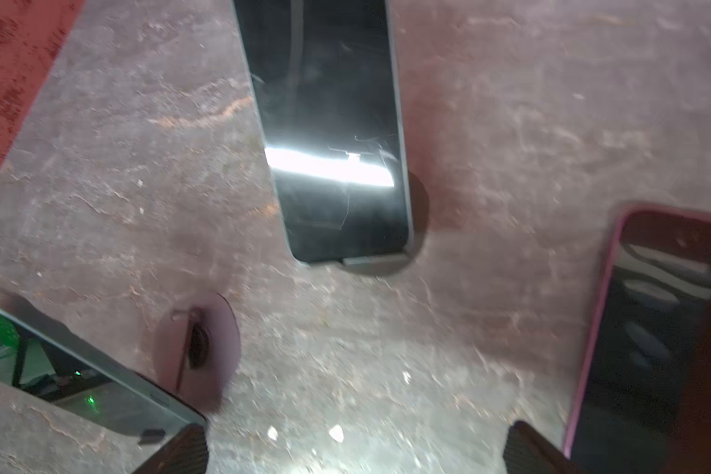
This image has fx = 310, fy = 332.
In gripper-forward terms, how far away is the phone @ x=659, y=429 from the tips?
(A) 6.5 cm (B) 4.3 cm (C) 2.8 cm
(B)
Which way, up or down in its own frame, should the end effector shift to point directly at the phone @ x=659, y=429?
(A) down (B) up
(A)
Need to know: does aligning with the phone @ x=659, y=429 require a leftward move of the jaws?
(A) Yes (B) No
(B)
